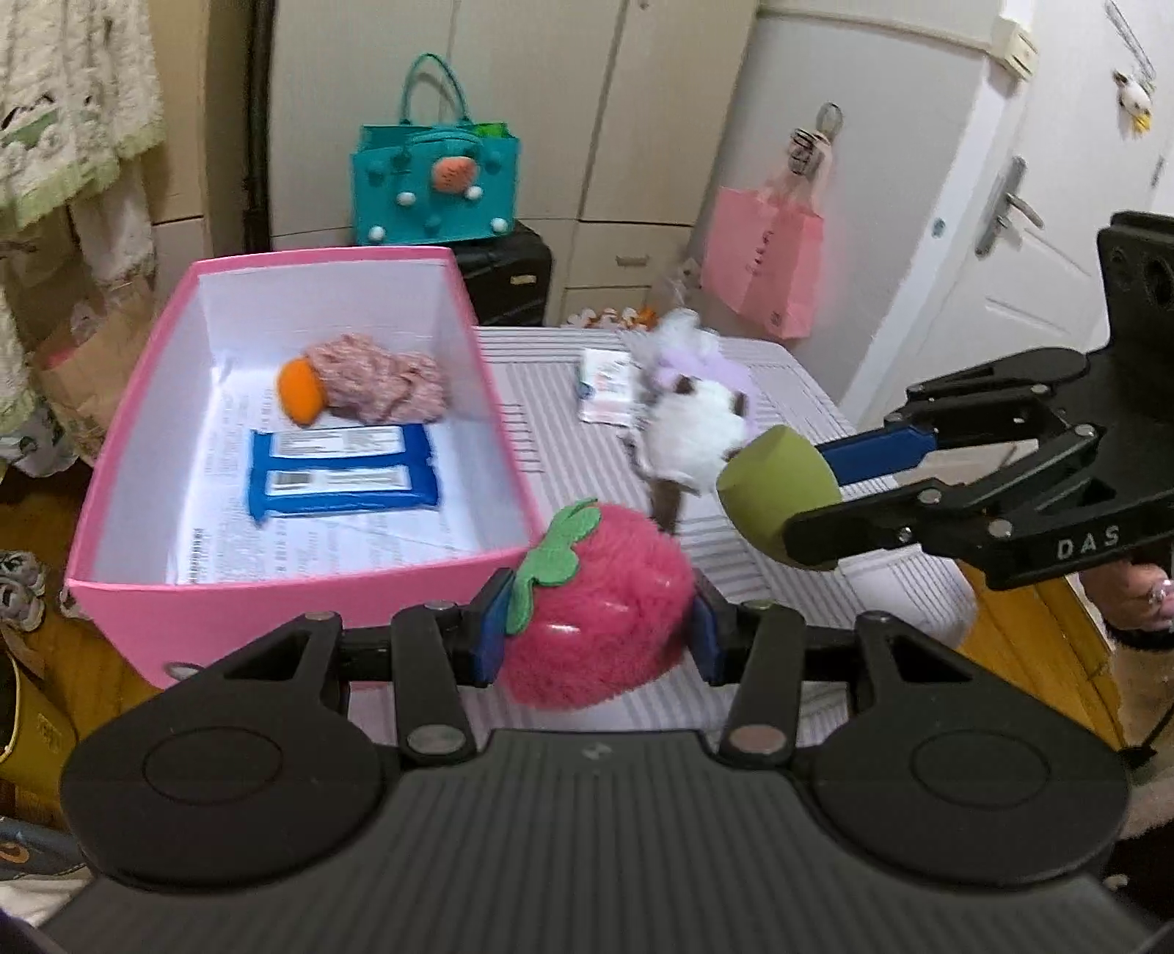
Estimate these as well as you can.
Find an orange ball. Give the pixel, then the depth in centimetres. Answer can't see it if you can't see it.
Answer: 299,391, 35 centimetres
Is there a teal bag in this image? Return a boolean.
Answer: True
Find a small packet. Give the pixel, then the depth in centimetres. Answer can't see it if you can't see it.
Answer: 607,376, 46 centimetres
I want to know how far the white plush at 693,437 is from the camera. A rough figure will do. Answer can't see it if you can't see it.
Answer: ~38 centimetres
